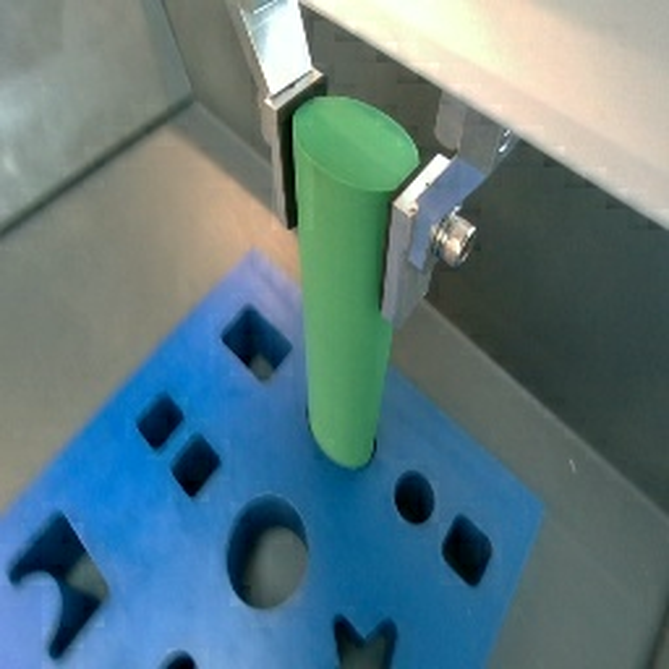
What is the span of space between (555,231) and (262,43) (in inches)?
8.17

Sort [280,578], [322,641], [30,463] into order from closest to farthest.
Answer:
[322,641], [280,578], [30,463]

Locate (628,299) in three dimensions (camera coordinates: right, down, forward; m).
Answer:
(0.177, -0.015, 0.237)

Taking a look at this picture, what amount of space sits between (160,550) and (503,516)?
7.20 inches

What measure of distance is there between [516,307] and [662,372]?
8.7cm

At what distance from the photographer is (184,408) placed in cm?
24.5

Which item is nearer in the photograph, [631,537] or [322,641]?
[322,641]

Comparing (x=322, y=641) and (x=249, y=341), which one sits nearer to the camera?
(x=322, y=641)

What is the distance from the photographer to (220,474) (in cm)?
22.9

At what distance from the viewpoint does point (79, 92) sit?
1.319 feet

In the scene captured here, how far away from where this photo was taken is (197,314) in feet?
0.899

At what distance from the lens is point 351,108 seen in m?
0.123

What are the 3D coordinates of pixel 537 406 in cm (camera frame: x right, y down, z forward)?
(15.6, 4.0, 30.2)

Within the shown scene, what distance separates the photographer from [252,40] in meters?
0.114

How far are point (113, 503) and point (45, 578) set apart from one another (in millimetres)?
39

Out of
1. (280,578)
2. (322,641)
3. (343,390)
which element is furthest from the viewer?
(280,578)

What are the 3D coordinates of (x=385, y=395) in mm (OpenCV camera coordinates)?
(36, 28, 250)

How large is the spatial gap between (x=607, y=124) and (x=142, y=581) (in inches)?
9.06

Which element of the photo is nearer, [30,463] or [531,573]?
[531,573]

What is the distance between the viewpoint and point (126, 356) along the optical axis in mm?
318

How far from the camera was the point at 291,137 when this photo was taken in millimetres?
125

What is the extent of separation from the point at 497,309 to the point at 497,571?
0.473 ft

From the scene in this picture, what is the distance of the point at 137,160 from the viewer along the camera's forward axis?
16.31 inches
